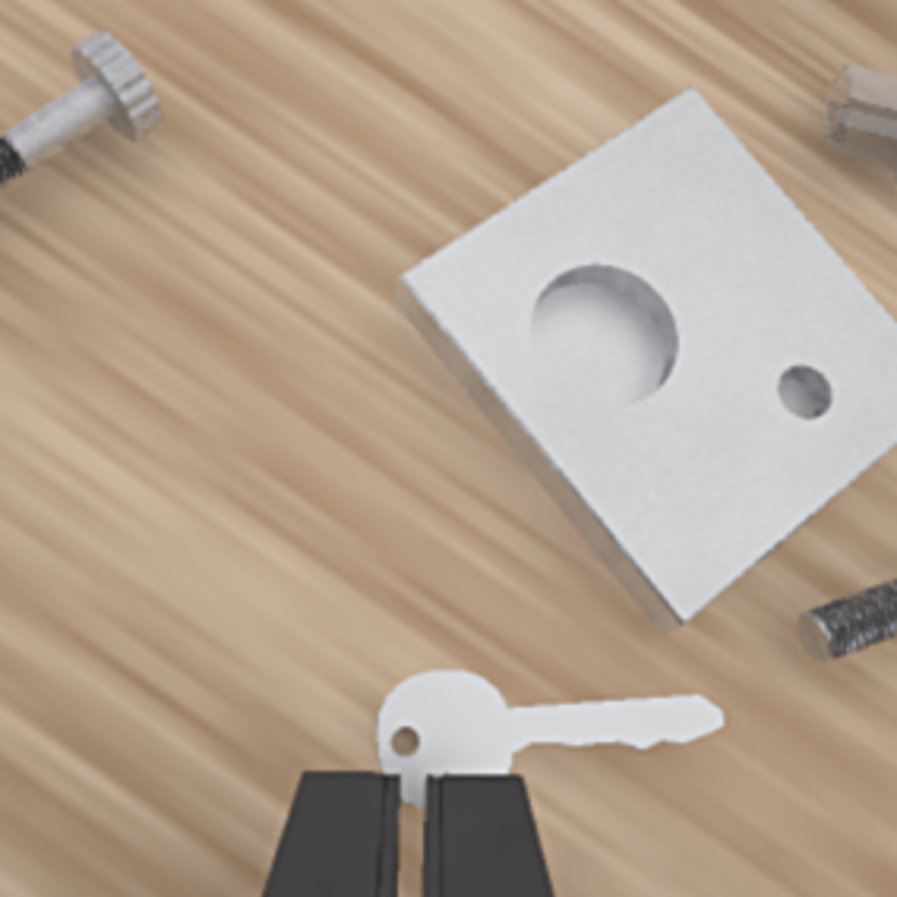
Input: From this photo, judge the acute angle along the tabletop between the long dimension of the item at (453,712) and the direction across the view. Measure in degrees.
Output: 4 deg.
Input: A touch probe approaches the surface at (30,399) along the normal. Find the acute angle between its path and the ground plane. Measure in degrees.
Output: 90 deg.
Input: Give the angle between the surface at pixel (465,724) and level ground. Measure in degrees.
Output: 0 deg.
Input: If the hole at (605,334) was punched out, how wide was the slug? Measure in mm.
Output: 22 mm.
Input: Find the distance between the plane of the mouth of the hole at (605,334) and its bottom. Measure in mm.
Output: 6 mm.
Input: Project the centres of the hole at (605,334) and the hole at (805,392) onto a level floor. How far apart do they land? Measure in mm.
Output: 31 mm.
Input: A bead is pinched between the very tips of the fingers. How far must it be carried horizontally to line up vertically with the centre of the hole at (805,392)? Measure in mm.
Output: 86 mm.
